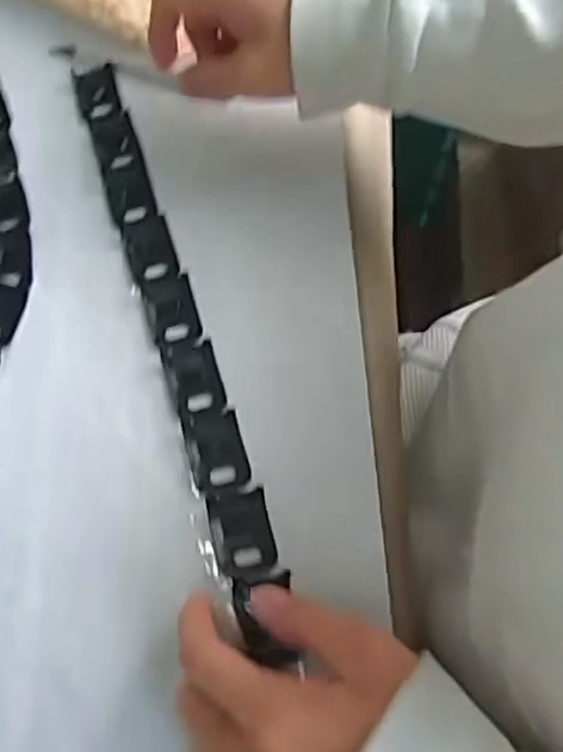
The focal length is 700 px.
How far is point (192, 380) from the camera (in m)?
0.372
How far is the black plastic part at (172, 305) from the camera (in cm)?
39.2
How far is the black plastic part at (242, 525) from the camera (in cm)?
34.2
